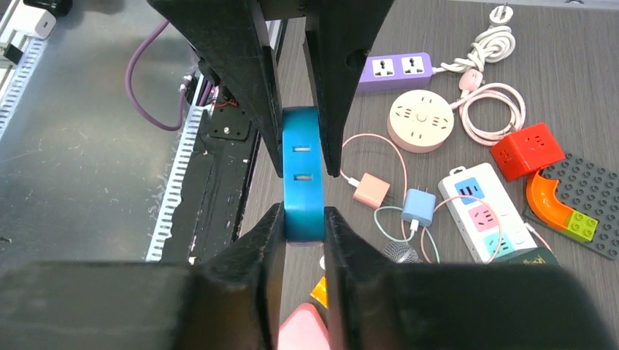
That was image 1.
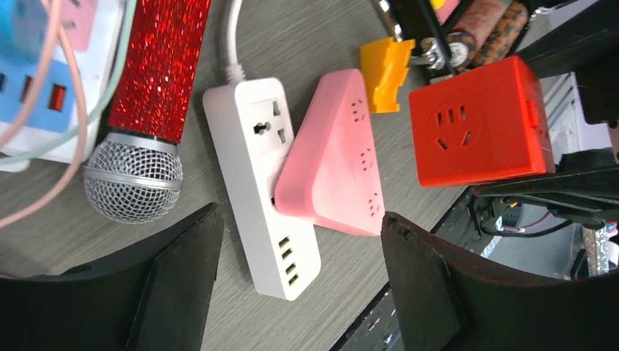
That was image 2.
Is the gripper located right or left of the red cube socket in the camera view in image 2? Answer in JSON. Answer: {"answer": "left"}
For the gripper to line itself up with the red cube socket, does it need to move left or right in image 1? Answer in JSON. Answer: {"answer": "right"}
